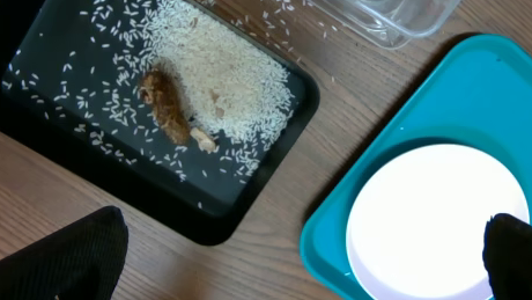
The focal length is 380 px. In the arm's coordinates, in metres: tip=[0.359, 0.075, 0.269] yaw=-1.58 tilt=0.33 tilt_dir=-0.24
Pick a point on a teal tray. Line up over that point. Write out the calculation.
Teal tray: pixel (489, 104)
Spot straight below the gripper: (286, 93)
Error right in the picture ≈ 0.205 m
Error up in the picture ≈ -0.012 m
Picture right, in the arm's axes = (cos(yaw), sin(yaw)) = (cos(-1.58), sin(-1.58)) = (-0.009, -1.000)
Picture up, in the arm's axes = (-sin(yaw), cos(yaw)) = (1.000, -0.009)
Move = error right * picture right + error up * picture up = 0.205 * (-0.009, -1.000) + (-0.012) * (1.000, -0.009) = (-0.014, -0.205) m
New position = tip + move = (0.359, 0.075) + (-0.014, -0.205) = (0.345, -0.130) m
Distance to move = sqrt((-0.014)^2 + (-0.205)^2) = 0.205 m
Already lined up (within 0.02 m)? 0.205 >= 0.02, so no
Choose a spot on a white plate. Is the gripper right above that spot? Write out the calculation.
White plate: pixel (428, 202)
Spot straight below the gripper: (286, 93)
Error right in the picture ≈ 0.146 m
Error up in the picture ≈ -0.114 m
Picture right, in the arm's axes = (cos(yaw), sin(yaw)) = (cos(-1.58), sin(-1.58)) = (-0.009, -1.000)
Picture up, in the arm's axes = (-sin(yaw), cos(yaw)) = (1.000, -0.009)
Move = error right * picture right + error up * picture up = 0.146 * (-0.009, -1.000) + (-0.114) * (1.000, -0.009) = (-0.115, -0.145) m
New position = tip + move = (0.359, 0.075) + (-0.115, -0.145) = (0.244, -0.070) m
Distance to move = sqrt((-0.115)^2 + (-0.145)^2) = 0.185 m
Lined up (within 0.02 m)? 0.185 >= 0.02, so no
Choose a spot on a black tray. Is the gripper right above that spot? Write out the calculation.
Black tray: pixel (35, 29)
Spot straight below the gripper: (286, 93)
Error right in the picture ≈ -0.230 m
Error up in the picture ≈ 0.059 m
Picture right, in the arm's axes = (cos(yaw), sin(yaw)) = (cos(-1.58), sin(-1.58)) = (-0.009, -1.000)
Picture up, in the arm's axes = (-sin(yaw), cos(yaw)) = (1.000, -0.009)
Move = error right * picture right + error up * picture up = -0.230 * (-0.009, -1.000) + 0.059 * (1.000, -0.009) = (0.061, 0.229) m
New position = tip + move = (0.359, 0.075) + (0.061, 0.229) = (0.420, 0.304) m
Distance to move = sqrt(0.061^2 + 0.229^2) = 0.237 m
Lined up (within 0.02 m)? 0.237 >= 0.02, so no
